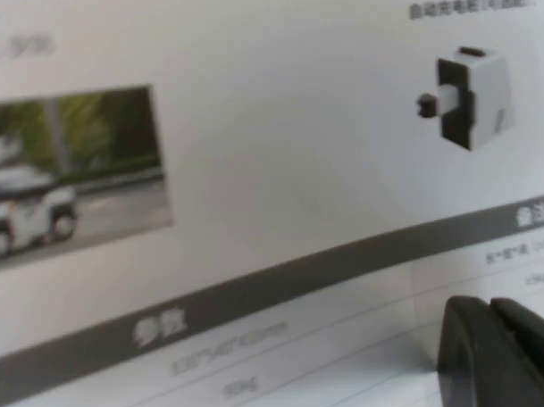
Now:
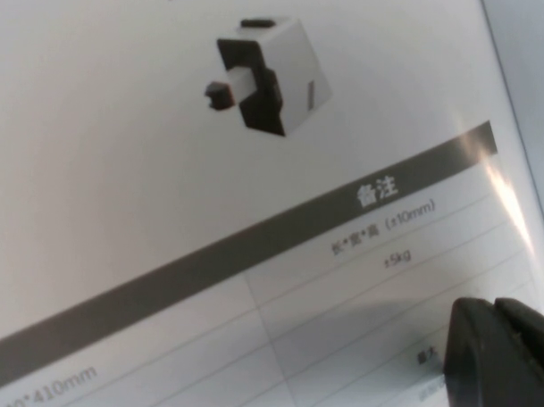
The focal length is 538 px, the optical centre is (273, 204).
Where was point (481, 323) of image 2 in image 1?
on the gripper
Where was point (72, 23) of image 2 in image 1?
out of view
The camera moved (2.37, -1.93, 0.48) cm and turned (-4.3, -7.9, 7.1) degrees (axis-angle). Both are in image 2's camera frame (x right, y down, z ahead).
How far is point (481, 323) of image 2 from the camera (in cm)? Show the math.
Same point in image 1: it moves with the camera, so can't triangulate
Estimated depth ~ 9.8 cm
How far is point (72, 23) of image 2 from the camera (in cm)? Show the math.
Same point in image 1: out of view, so can't triangulate
Estimated depth ~ 9.5 cm
